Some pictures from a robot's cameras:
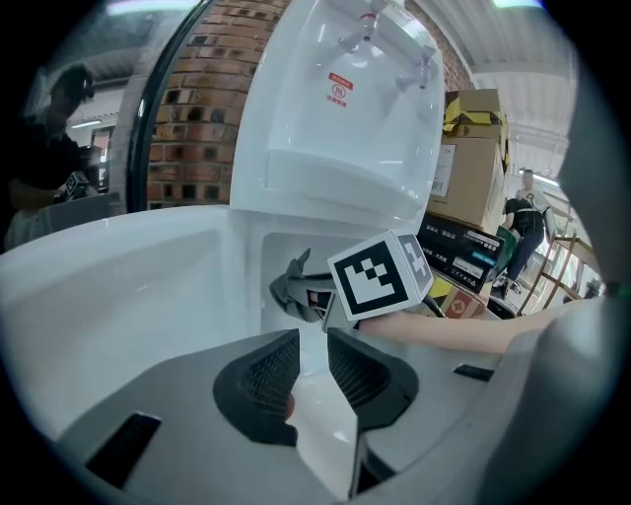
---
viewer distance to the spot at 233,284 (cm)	15
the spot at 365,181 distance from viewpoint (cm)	13
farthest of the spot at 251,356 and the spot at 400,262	spot at 400,262
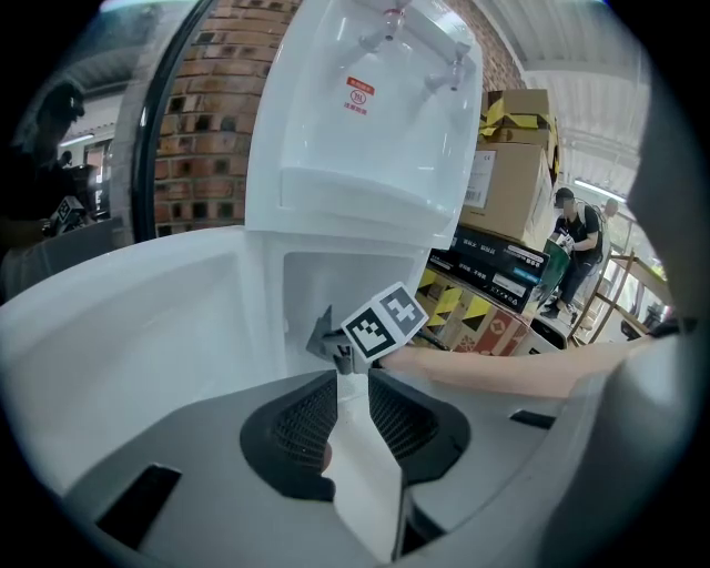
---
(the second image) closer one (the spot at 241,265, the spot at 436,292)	spot at 241,265
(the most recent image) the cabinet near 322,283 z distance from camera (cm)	38
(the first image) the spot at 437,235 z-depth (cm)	36
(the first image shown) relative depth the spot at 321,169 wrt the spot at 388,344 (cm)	4
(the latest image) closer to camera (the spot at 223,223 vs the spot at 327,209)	spot at 327,209
